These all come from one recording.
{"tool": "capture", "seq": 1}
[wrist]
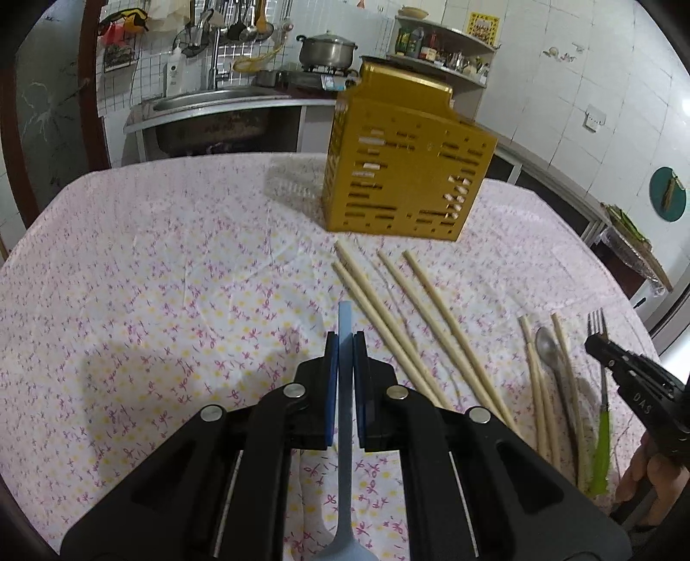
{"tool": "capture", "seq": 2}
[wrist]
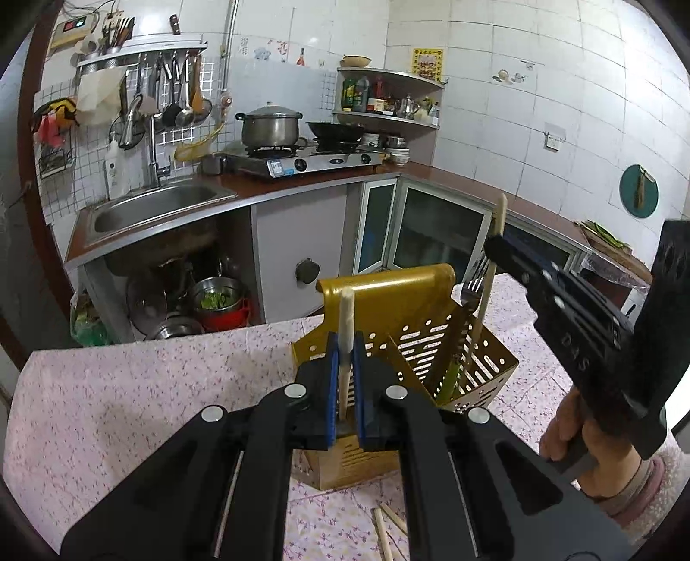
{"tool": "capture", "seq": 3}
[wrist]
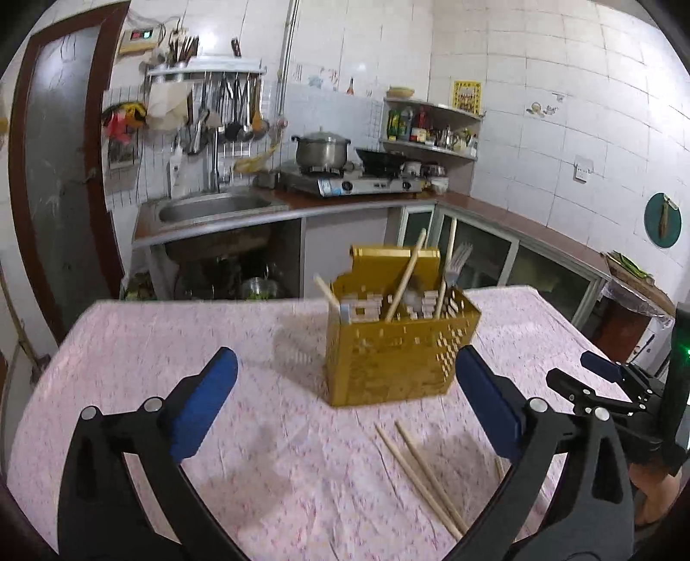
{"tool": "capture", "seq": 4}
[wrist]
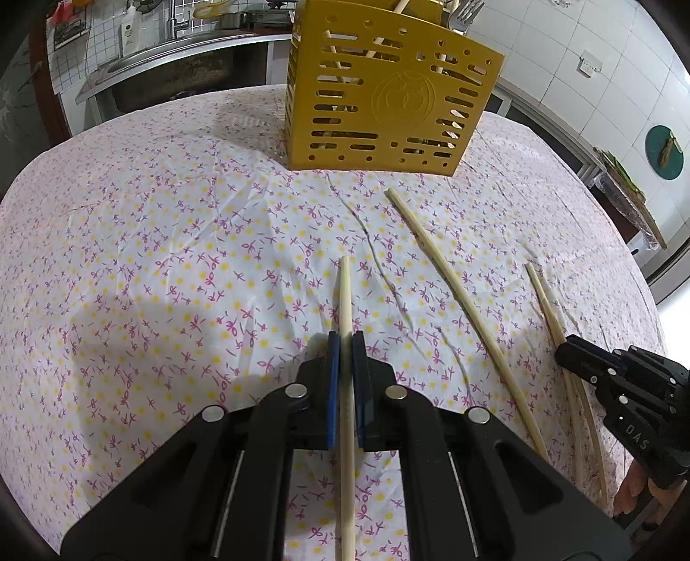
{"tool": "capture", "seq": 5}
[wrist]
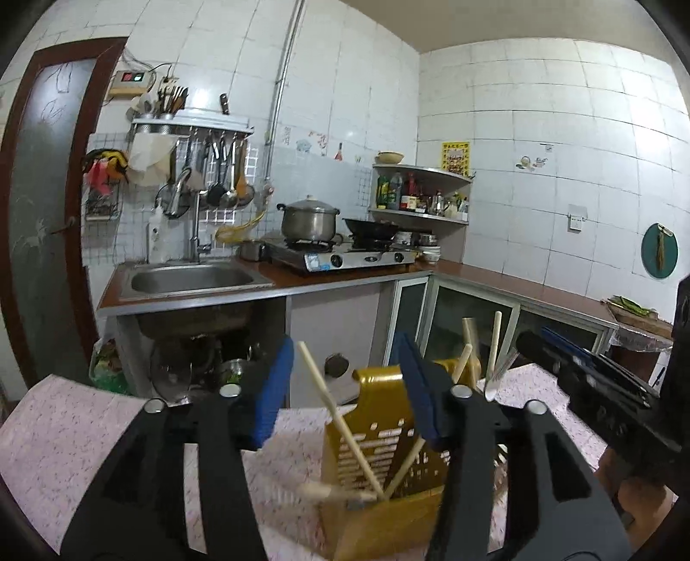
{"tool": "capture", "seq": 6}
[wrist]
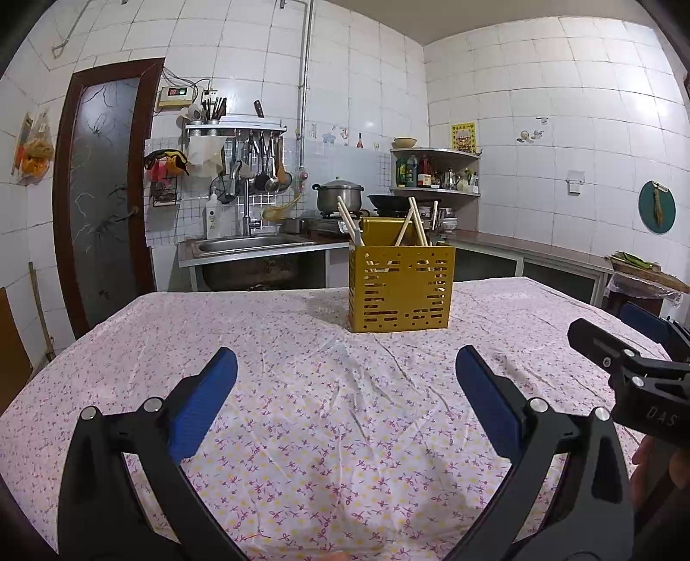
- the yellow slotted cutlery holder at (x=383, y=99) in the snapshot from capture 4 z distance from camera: 151 mm
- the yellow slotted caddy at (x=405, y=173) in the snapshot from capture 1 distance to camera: 222 mm
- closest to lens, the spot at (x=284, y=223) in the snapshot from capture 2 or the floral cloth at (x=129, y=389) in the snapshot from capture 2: The floral cloth at (x=129, y=389) in the snapshot from capture 2
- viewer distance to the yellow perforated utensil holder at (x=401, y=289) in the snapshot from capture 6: 373 mm
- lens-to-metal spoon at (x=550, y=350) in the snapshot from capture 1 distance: 188 mm
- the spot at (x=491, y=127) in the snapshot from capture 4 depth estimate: 349 mm
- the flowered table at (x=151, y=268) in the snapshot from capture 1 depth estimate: 182 mm
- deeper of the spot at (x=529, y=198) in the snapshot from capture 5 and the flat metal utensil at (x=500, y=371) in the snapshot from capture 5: The spot at (x=529, y=198) in the snapshot from capture 5
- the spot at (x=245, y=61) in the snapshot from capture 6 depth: 1158 mm
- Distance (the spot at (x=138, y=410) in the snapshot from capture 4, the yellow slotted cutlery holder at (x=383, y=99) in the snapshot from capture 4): 231 mm
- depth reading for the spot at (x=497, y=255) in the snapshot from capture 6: 1357 mm
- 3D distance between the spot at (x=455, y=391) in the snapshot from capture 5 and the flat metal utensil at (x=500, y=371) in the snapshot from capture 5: 146 mm
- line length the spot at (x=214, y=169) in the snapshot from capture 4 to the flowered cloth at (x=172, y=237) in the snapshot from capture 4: 66 mm
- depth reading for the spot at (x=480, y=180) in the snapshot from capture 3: 1736 mm
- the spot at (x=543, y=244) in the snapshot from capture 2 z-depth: 1016 mm
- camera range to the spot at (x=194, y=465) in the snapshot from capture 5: 196 mm
